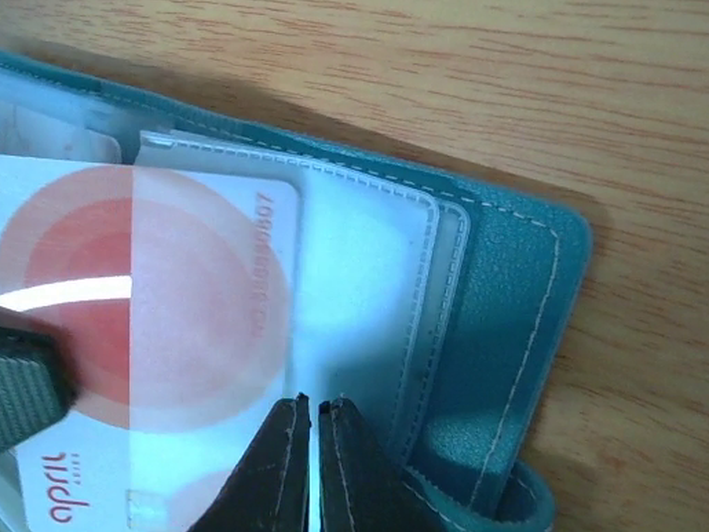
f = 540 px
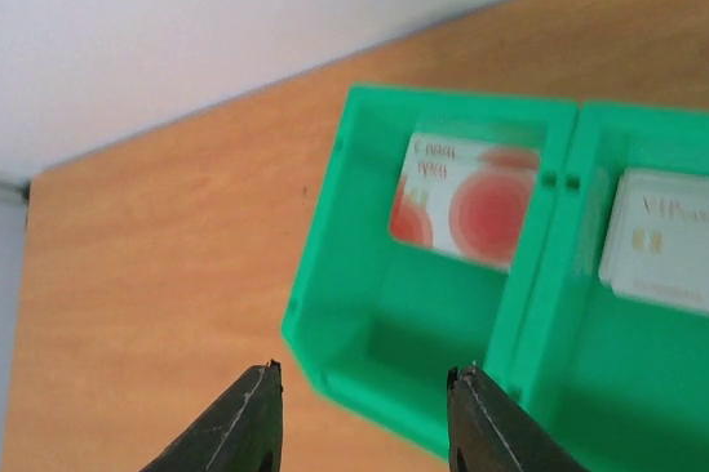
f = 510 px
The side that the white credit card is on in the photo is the right.
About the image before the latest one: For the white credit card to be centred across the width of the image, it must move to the right.
